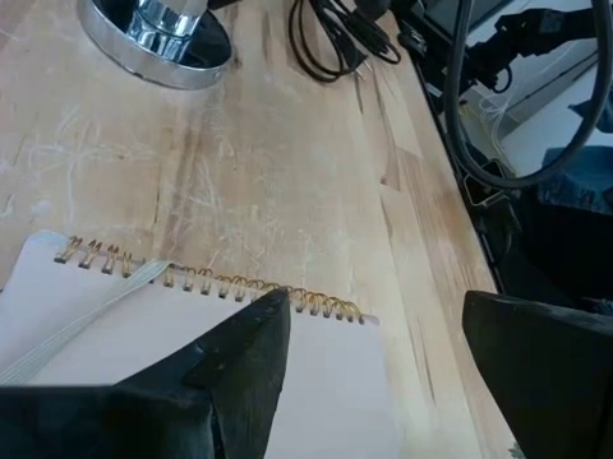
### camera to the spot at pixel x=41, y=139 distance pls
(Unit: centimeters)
It's about 17.8 cm away.

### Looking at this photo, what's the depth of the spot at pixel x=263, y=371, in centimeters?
Depth: 7.9 cm.

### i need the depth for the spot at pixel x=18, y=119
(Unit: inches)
I'd say 7.0 in.

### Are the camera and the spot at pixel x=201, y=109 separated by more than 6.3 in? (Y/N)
Y

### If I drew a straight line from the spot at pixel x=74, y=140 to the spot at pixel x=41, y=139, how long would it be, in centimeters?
roughly 1.2 cm

